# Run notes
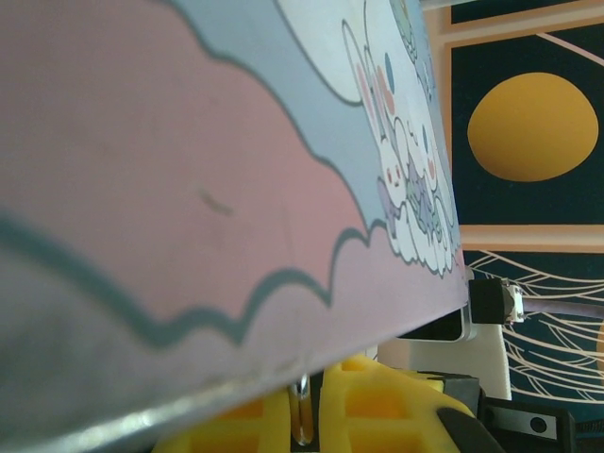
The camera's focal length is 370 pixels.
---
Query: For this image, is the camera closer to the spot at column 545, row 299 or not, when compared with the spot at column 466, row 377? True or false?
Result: False.
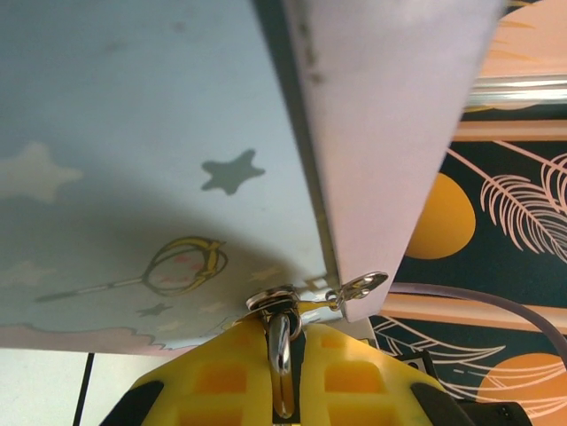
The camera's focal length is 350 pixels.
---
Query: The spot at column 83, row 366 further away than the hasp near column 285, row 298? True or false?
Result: True.
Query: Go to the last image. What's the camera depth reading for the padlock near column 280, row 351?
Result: Somewhere near 7.3 cm.
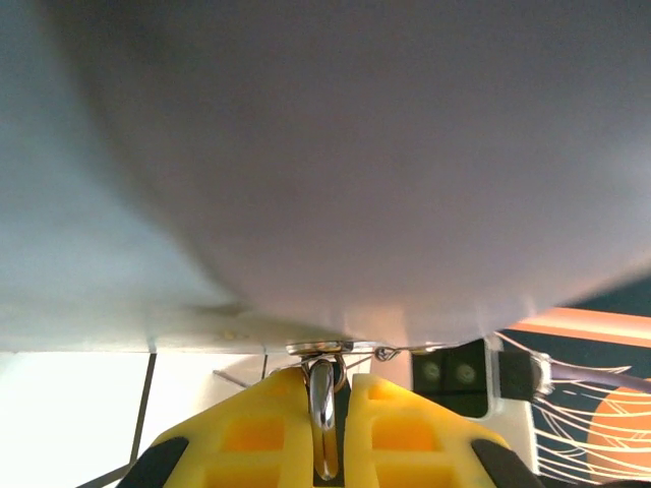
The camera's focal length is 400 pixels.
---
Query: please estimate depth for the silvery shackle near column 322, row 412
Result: It's 7.1 cm away.
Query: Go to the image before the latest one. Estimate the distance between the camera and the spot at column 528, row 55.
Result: Depth: 61.5 cm.
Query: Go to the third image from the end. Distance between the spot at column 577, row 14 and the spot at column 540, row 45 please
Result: It comes to 6.3 cm.
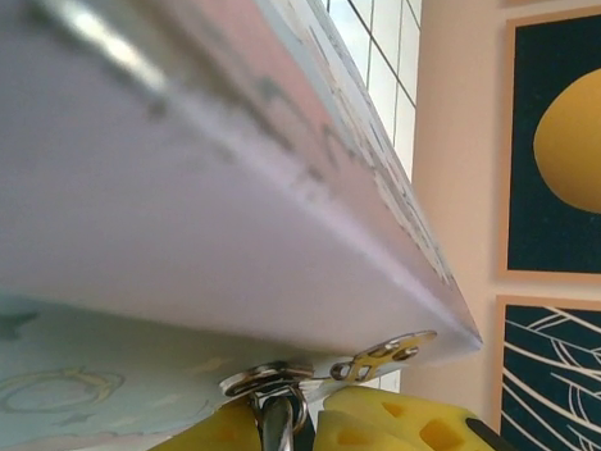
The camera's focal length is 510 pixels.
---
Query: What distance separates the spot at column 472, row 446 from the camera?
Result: The camera is 13.2 cm from the spot at column 472, row 446.
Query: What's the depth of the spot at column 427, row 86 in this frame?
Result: Close to 69.1 cm.
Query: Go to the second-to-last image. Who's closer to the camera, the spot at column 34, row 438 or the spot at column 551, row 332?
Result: The spot at column 34, row 438 is nearer.
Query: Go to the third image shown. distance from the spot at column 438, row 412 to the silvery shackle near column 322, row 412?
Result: I get 2.1 cm.
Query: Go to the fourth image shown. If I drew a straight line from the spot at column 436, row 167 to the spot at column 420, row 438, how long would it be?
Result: Looks like 57.4 cm.
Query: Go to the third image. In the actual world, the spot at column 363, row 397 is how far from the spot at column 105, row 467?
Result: I get 9.7 cm.
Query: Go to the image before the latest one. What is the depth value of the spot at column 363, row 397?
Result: About 7.8 cm.
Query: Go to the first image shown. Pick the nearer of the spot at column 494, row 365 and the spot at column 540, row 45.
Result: The spot at column 494, row 365, I think.
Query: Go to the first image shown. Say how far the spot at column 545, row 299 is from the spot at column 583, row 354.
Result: It comes to 8.9 cm.
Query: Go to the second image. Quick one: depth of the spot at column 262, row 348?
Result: Estimated at 7.8 cm.
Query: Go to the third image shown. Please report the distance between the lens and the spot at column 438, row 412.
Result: Its depth is about 7.2 cm.
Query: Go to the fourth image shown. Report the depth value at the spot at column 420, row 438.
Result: Around 13.2 cm.
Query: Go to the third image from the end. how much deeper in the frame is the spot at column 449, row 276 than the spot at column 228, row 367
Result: 56.6 cm farther.
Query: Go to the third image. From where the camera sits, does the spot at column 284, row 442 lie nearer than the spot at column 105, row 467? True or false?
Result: True.
